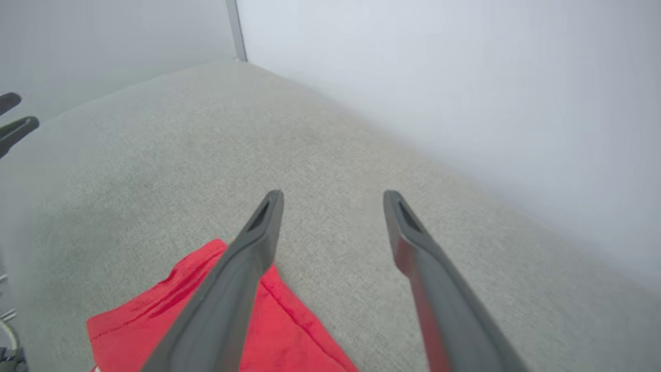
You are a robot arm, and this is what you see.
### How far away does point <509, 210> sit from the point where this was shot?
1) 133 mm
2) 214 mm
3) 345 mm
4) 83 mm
3)

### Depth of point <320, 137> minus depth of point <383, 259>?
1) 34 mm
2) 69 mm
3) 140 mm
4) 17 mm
3)

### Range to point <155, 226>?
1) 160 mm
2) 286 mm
2)

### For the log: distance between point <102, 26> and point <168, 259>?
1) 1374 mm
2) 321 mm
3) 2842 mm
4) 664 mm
4)

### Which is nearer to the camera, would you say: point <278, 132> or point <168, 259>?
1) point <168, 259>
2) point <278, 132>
1)

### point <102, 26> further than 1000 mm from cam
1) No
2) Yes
1)

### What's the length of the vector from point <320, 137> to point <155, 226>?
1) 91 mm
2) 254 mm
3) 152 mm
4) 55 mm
2)

